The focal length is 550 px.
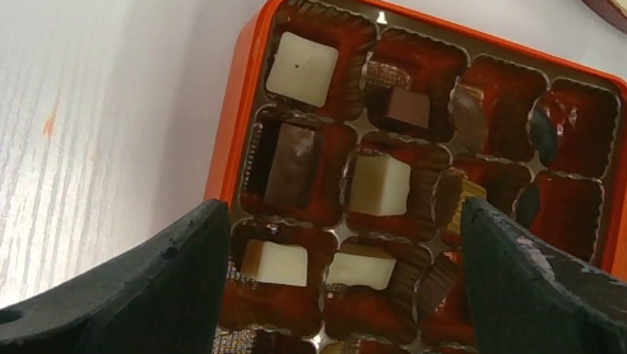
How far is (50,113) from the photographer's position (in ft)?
0.752

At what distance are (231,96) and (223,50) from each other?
0.092 ft

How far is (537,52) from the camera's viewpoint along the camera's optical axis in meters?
0.226

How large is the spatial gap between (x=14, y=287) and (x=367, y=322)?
0.471 feet

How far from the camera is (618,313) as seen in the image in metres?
0.072

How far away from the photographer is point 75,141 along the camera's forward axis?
0.233 metres

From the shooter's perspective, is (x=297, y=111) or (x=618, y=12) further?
(x=618, y=12)

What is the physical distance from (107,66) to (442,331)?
0.186 metres

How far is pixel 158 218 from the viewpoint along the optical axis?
24.4 centimetres

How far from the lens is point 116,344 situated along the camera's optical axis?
0.261ft

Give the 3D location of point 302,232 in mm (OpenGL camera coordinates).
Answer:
(-4, -22, -228)

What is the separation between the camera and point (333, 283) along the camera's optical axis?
0.790 ft

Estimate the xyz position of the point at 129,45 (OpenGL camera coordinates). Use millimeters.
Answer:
(-78, 56, -235)

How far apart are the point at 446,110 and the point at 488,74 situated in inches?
1.07

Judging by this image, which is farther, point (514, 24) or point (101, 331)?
point (514, 24)

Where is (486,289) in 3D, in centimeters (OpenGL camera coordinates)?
(3.7, -2.4, -11.8)

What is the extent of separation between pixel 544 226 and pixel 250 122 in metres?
0.162

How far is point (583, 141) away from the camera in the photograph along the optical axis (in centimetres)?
26.4

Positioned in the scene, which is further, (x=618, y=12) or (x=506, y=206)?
(x=618, y=12)

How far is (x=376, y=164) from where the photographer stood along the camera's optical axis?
0.788 ft

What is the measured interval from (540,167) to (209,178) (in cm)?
14.8

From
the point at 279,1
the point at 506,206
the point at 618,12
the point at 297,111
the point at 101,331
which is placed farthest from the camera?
the point at 618,12

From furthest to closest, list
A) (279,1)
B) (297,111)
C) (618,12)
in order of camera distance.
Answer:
(618,12), (297,111), (279,1)
